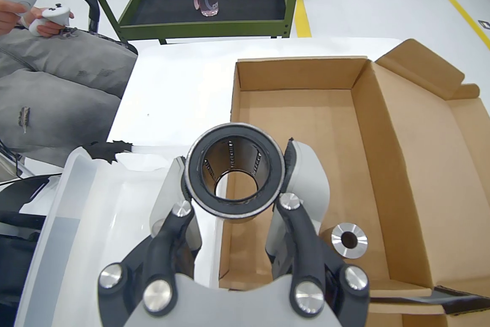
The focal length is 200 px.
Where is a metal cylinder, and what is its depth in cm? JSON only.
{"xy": [349, 240], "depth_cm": 22.2}
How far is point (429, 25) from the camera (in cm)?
132.9
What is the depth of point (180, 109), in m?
0.380
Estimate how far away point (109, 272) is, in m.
0.068
